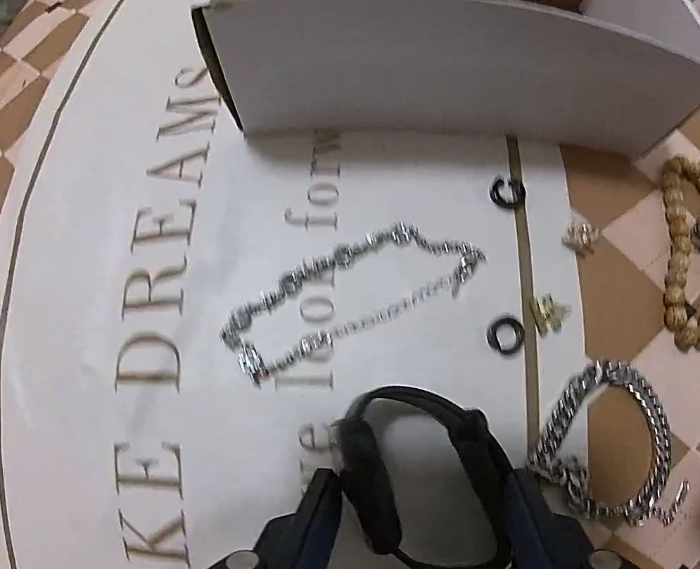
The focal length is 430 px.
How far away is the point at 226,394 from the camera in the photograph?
0.139 m

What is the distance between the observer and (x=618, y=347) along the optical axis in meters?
0.139

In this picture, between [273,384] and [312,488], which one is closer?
[312,488]

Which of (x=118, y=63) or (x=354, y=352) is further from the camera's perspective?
(x=118, y=63)

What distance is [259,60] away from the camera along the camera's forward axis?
12.7cm

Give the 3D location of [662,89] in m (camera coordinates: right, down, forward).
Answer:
(0.109, -0.080, 0.118)

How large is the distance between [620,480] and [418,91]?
162 mm

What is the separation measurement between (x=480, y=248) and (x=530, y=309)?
0.028 metres

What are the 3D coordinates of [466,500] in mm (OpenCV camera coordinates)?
(37, 71, 126)

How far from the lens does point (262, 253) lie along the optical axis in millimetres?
153

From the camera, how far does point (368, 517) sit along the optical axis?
0.364 ft

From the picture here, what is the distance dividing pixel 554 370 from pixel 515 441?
0.029 m

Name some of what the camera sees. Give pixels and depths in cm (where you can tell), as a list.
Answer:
- open cardboard box [454, 29]: 11.3 cm
- chunky silver bracelet [615, 443]
- black wristband [427, 486]: 12.8 cm
- thin silver chain [347, 303]
- wooden bead bracelet [696, 254]

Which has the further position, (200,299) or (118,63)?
(118,63)

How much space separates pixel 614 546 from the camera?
11.7 cm

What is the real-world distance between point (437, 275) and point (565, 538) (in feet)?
0.318

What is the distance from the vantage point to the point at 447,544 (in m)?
0.122

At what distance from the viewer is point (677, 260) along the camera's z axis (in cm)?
14.6
